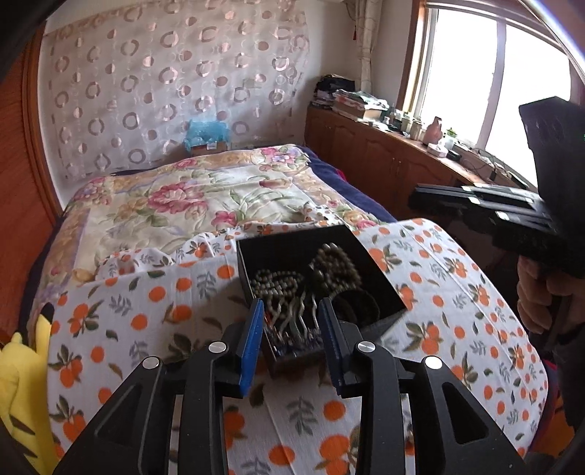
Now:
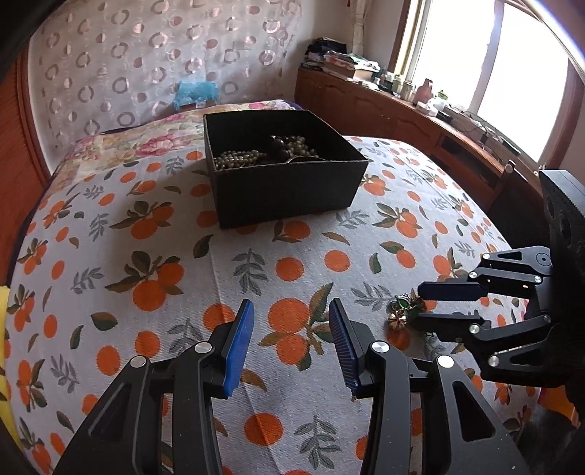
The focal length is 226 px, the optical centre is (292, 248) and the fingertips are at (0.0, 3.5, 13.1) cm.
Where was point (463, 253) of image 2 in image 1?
[476, 353]
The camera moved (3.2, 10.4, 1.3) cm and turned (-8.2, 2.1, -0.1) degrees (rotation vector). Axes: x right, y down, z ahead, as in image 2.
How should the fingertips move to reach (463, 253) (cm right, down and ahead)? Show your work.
Same point in image 1: (476, 353)
Lens distortion: too large to triangulate
Depth ≈ 21.1 cm
Right of the camera ≈ 20.4 cm
Down from the camera ≈ 0.6 cm
Offset = (right, down, depth) − fingertips = (20.4, 0.6, 21.1) − (0.0, 3.5, 13.1) = (20.4, -2.9, 8.0) cm
Between the fingers? no
